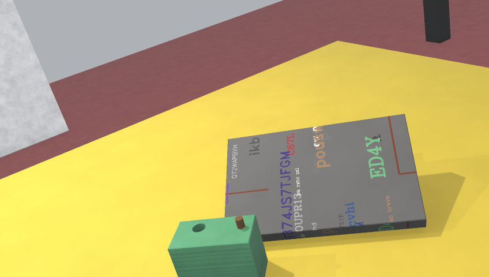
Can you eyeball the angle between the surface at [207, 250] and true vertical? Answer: 0 degrees
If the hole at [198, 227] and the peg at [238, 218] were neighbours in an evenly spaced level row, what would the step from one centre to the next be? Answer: 3.3 cm
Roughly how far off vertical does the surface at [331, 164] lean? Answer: 60 degrees
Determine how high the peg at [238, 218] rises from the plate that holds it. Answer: 0.7 cm
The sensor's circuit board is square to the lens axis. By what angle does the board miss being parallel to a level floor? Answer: 65 degrees
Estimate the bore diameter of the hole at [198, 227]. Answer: 1.0 cm
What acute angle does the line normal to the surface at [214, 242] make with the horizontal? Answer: 88 degrees
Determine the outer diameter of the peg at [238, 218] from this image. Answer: 0.6 cm
